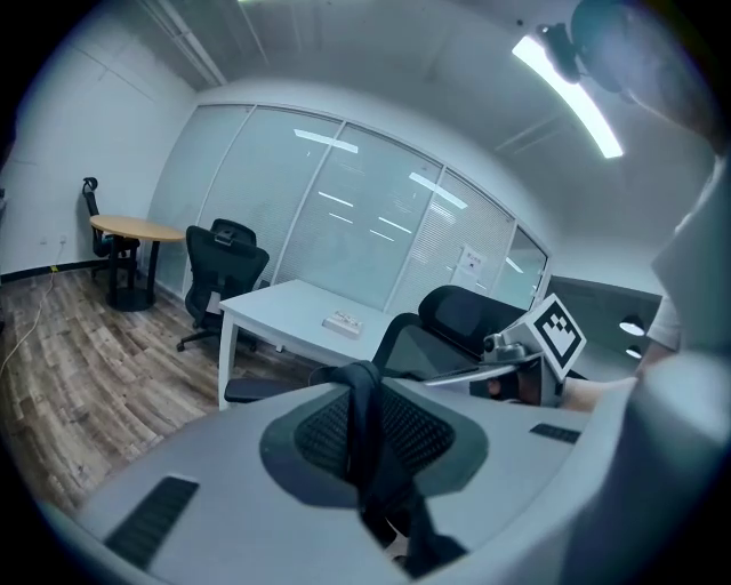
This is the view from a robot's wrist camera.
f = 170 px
Of the two, the surface at x=487, y=285 and the black strap at pixel x=363, y=393, which one is farther back? -> The surface at x=487, y=285
What is the distance between the camera and the surface at x=326, y=322 in centimeters? -> 77.0 cm
What distance is the surface at x=272, y=251 from the camera at in centimeters? -> 144.7 cm
Would you say the surface at x=221, y=312 is behind the surface at x=512, y=354, depth-wise, from the camera's view? (yes/no) -> Yes
Find the real distance, not the image one, between the black strap at pixel x=363, y=393 and the surface at x=235, y=227. Measure in centimeters. -> 112.8 cm
If you measured from the camera, would the surface at x=328, y=190 or the surface at x=235, y=227 be closer? -> The surface at x=235, y=227
